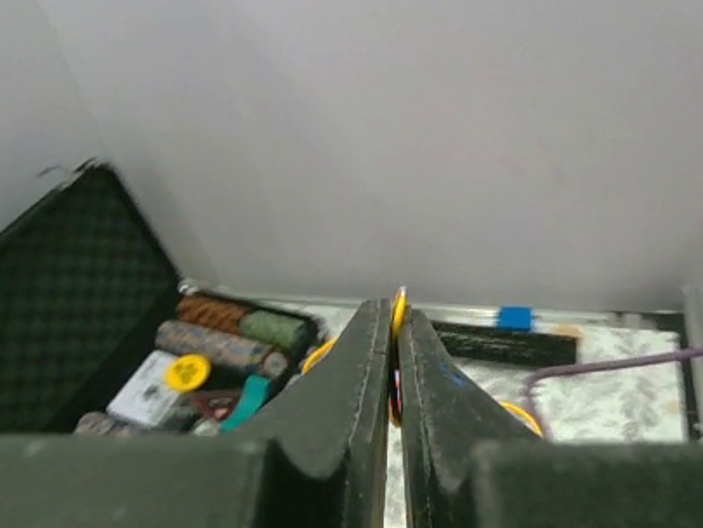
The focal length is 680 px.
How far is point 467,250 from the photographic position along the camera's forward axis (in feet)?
2.72

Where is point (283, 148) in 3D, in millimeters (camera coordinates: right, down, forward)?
(-79, -136, 805)

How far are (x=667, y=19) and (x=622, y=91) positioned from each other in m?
0.08

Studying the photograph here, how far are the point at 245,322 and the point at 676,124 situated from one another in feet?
1.74

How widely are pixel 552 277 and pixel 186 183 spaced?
47.9 centimetres

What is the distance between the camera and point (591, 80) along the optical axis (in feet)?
2.10

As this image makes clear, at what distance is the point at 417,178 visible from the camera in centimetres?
77.8

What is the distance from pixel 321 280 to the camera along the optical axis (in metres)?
0.94

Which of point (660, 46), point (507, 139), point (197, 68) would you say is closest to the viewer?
point (660, 46)

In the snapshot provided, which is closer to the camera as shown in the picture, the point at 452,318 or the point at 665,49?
the point at 665,49

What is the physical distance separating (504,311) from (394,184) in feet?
0.64

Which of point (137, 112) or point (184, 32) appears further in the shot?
point (137, 112)

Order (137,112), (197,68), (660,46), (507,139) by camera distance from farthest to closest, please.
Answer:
(137,112), (197,68), (507,139), (660,46)

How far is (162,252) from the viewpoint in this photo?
35.11 inches

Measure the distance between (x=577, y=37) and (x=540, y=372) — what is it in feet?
1.17

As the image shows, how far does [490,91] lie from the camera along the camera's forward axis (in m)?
0.68

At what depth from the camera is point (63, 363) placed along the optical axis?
786 mm

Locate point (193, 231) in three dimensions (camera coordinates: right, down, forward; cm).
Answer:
(-21.5, -4.5, 95.0)

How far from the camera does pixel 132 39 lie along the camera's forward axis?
0.77 meters

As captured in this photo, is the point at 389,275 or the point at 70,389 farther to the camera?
the point at 389,275

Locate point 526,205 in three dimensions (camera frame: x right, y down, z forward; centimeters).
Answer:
(20.0, -6.6, 76.2)

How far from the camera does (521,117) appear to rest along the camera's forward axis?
2.263ft

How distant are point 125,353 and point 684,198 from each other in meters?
0.67
